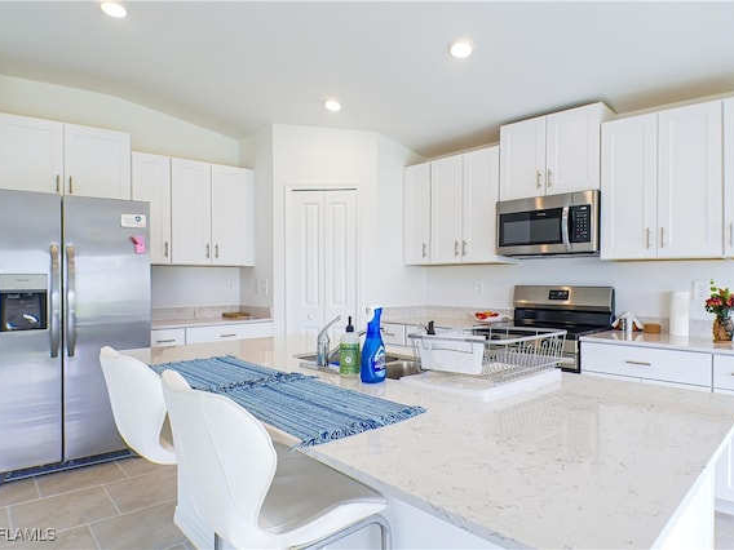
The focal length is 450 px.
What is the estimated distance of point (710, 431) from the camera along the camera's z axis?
997mm

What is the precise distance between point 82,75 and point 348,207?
2161mm

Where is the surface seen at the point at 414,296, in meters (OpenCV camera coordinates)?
(0.44, 0.20, 4.23)

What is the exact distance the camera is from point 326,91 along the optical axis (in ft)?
10.7

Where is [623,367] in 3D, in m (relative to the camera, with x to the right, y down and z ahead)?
(1.44, 0.52, 2.50)

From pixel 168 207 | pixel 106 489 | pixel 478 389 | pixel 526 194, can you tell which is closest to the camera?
pixel 478 389

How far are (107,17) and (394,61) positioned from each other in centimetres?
167

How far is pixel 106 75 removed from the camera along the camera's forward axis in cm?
335

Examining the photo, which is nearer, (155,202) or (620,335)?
(620,335)

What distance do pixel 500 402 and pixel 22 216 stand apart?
2954 millimetres

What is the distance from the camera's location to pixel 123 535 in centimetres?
218

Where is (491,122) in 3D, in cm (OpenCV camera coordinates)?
(94, -115, 340)

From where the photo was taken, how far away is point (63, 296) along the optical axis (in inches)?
114

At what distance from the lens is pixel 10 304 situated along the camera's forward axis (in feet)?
9.03

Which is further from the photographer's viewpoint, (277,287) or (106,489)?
(277,287)

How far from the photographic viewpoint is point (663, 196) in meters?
2.61

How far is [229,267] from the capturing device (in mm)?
4470

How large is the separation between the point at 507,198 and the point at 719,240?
1.32m

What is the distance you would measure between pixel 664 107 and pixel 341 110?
2232 millimetres

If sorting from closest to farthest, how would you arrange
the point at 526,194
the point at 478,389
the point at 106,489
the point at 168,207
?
the point at 478,389 < the point at 106,489 < the point at 526,194 < the point at 168,207

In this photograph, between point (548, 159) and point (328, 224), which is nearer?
point (548, 159)

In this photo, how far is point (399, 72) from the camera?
290 centimetres

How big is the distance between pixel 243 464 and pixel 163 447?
2.71 ft
